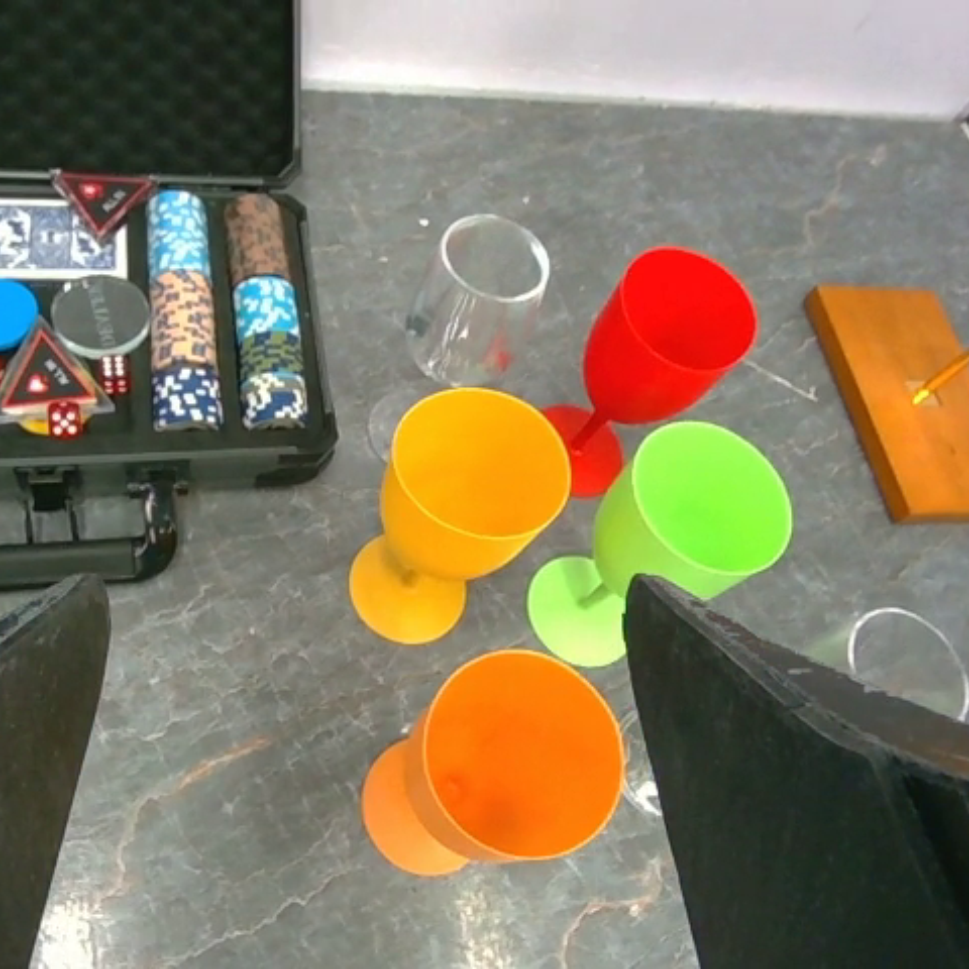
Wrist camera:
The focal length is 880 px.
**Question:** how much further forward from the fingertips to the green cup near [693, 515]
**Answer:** 21.4 centimeters

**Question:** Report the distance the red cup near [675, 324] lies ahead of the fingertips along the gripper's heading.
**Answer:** 33.0 centimeters

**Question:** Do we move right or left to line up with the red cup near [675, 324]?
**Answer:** right

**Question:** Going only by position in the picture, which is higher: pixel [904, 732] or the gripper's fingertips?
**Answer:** the gripper's fingertips

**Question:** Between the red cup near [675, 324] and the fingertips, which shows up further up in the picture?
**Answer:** the red cup near [675, 324]

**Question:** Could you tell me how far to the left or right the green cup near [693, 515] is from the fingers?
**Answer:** right by 17.6 centimeters

